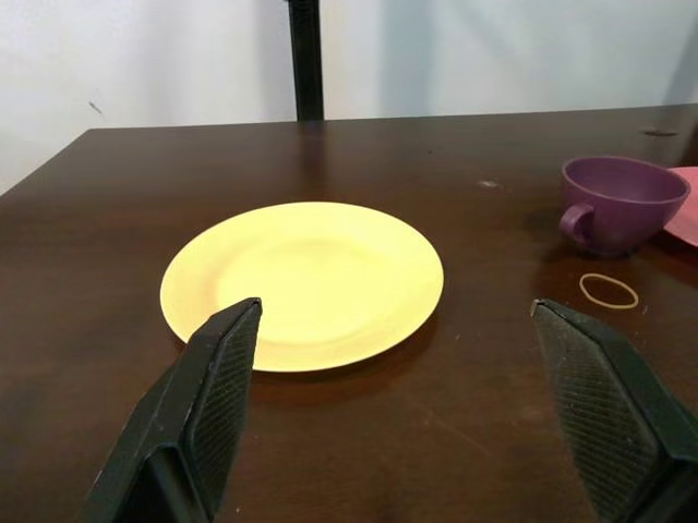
[request] Can the camera see the yellow plate right now? Reply YES or NO.
[reply] YES
[request] Report the depth value at the spot at (292, 314). In millimetres, please. Roughly is fine. Digits only.
[reply] 302
